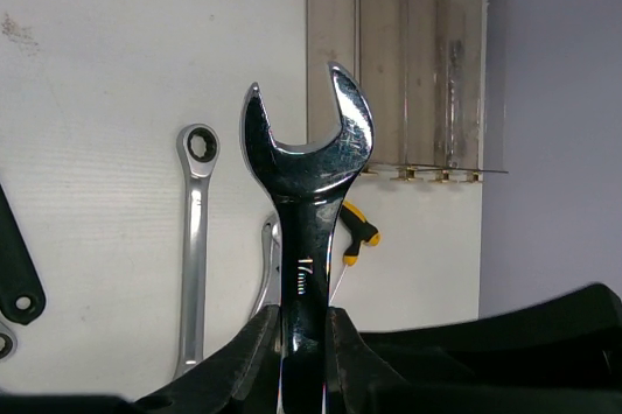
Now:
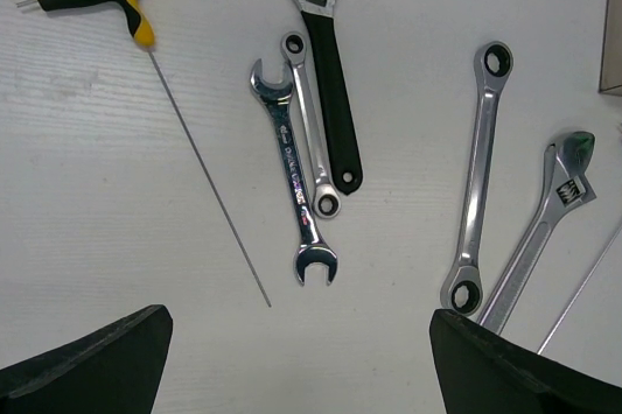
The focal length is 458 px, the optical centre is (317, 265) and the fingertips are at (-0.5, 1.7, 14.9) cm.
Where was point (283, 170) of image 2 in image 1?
out of view
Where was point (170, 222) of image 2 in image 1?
out of view
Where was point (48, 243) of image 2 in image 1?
out of view
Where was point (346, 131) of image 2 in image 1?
[11, 247]
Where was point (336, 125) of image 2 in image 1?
out of view
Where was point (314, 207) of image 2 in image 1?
out of view
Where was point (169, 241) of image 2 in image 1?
out of view
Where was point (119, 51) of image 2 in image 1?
out of view
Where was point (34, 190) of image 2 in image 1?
out of view
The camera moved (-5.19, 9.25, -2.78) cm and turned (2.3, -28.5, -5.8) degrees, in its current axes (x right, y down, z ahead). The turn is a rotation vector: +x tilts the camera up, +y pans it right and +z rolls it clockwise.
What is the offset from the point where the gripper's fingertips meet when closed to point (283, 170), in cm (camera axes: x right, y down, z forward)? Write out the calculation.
In image 1: out of view, so can't triangulate
Depth ≈ 34.0 cm
Right of the camera = (x − centre x) × depth / focal length = (283 − 317) × 34.0 / 458 = -2.5 cm
Down from the camera = (y − centre y) × depth / focal length = (170 − 265) × 34.0 / 458 = -7.1 cm
From the fingertips = (right, down, depth) − fingertips = (-2.5, -7.1, 34.0) − (-0.5, 1.7, 14.9) = (-2.0, -8.8, 19.1) cm
Between the fingers? no
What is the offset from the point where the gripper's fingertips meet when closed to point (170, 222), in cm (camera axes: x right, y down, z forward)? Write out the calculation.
In image 1: out of view, so can't triangulate
Depth ≈ 32.0 cm
Right of the camera = (x − centre x) × depth / focal length = (170 − 317) × 32.0 / 458 = -10.3 cm
Down from the camera = (y − centre y) × depth / focal length = (222 − 265) × 32.0 / 458 = -3.0 cm
From the fingertips = (right, down, depth) − fingertips = (-10.3, -3.0, 32.0) − (-0.5, 1.7, 14.9) = (-9.8, -4.7, 17.1) cm
Between the fingers? no
